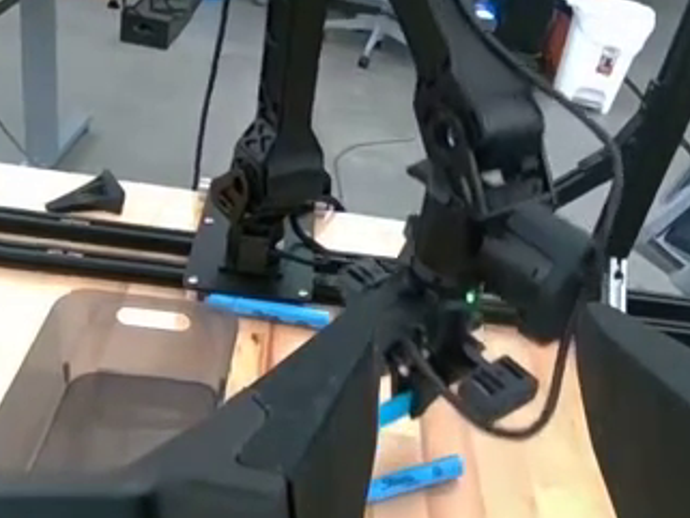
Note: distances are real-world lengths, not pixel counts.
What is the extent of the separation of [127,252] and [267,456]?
704 millimetres

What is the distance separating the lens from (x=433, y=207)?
465mm

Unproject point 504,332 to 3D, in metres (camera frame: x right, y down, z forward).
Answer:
(0.169, 0.077, 0.729)

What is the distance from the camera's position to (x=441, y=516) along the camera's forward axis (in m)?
0.551

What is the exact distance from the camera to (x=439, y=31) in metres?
0.436

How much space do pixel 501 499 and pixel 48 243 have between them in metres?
0.497

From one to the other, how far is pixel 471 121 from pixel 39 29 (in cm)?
202.7

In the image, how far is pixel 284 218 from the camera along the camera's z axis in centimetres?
71.6

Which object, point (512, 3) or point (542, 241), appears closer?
point (542, 241)

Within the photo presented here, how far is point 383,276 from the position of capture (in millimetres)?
740

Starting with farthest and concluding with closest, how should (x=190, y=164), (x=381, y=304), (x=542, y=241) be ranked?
1. (x=190, y=164)
2. (x=381, y=304)
3. (x=542, y=241)

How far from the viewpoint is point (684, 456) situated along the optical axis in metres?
0.071

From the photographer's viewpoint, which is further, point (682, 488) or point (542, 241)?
point (542, 241)

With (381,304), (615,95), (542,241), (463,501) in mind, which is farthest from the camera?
(615,95)

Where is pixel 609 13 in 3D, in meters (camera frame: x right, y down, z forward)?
(1.404, -1.303, 3.501)

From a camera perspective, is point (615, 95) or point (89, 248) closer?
point (89, 248)

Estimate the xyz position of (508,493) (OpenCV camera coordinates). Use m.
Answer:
(0.137, 0.195, 0.579)

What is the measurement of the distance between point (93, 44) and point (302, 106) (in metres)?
2.923

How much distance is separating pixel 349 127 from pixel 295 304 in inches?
98.30

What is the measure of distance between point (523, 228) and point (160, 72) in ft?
9.729

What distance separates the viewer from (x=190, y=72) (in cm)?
319.7

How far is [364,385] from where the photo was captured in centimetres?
8.8

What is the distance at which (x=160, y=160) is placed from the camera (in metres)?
2.513
